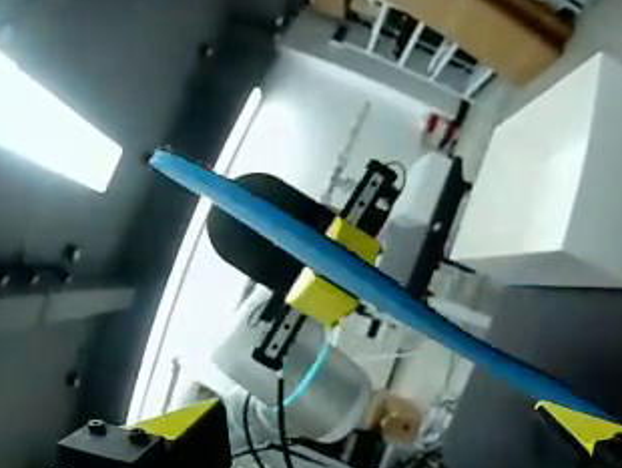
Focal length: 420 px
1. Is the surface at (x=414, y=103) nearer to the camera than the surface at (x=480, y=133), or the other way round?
surface at (x=480, y=133)
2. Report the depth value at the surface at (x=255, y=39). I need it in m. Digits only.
5.14
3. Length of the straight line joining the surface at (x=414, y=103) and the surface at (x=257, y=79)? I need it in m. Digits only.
2.00
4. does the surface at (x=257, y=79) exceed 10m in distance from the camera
no
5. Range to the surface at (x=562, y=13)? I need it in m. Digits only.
2.72
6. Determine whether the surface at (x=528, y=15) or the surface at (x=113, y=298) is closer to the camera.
surface at (x=528, y=15)
